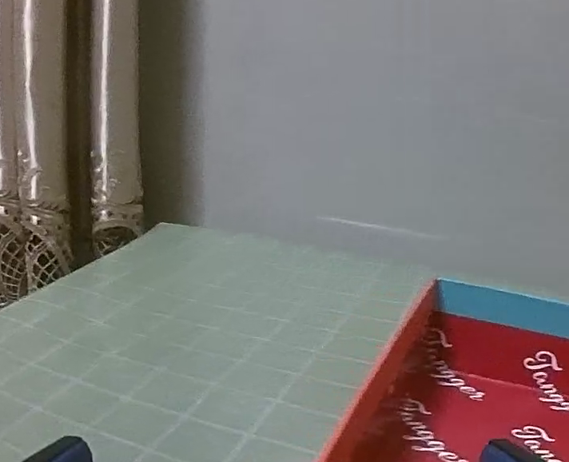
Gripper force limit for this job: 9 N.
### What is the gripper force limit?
The gripper force limit is 9 N.

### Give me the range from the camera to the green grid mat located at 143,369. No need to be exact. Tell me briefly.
34 cm from the camera.

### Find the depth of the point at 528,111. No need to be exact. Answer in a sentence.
It's roughly 51 cm from the lens.

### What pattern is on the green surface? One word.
Grid

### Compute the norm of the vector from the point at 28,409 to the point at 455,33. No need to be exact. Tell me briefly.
approx 47 cm

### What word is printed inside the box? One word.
Tangger

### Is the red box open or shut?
The red box is open at the top.

